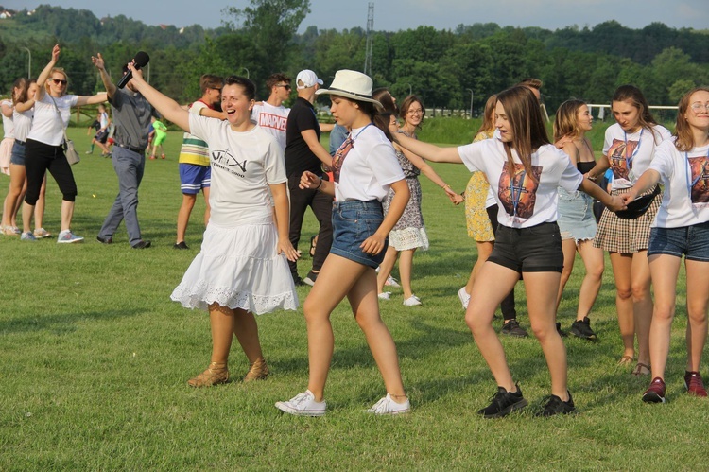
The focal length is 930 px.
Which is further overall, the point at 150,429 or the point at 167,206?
the point at 167,206

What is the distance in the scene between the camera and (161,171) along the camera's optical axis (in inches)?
1116

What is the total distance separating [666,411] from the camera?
19.0 ft

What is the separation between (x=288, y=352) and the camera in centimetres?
707

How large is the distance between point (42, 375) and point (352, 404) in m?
2.07

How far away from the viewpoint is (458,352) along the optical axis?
7352 millimetres

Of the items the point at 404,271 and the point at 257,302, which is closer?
the point at 257,302

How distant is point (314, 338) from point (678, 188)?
2639 mm

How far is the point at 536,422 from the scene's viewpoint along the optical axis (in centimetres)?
541

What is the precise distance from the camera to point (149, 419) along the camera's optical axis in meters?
5.16

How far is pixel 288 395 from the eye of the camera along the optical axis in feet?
19.0

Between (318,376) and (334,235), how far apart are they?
2.70 feet

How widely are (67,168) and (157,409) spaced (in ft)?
26.3

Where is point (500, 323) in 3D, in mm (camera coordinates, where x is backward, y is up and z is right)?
(-8922, -838, 1408)

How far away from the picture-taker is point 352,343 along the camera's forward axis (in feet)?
24.5

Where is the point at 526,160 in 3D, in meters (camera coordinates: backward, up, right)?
(-5.25, 0.43, 0.97)

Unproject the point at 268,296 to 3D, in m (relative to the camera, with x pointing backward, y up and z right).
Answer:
(-5.93, -0.39, -0.55)

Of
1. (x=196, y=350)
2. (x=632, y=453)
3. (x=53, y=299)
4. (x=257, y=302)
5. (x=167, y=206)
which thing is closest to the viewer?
(x=632, y=453)

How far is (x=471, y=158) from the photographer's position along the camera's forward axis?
5.46 meters

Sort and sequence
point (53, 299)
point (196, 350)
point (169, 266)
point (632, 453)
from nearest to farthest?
point (632, 453) → point (196, 350) → point (53, 299) → point (169, 266)

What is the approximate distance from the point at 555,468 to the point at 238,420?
1742mm

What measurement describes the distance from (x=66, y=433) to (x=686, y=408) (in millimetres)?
3777

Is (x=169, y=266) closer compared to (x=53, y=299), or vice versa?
(x=53, y=299)
